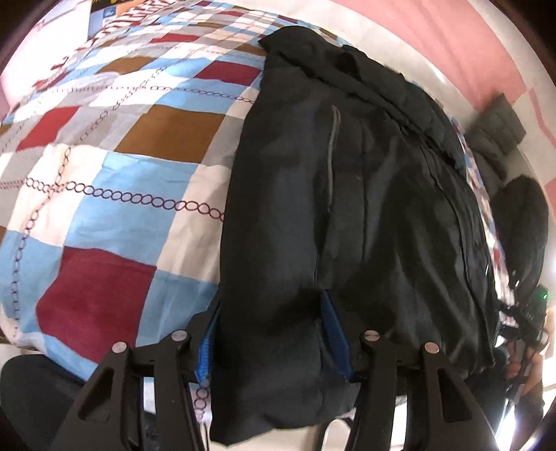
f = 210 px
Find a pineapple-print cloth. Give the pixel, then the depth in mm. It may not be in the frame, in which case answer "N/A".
N/A

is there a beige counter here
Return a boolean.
false

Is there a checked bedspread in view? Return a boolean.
true

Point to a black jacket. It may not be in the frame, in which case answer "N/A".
(348, 194)

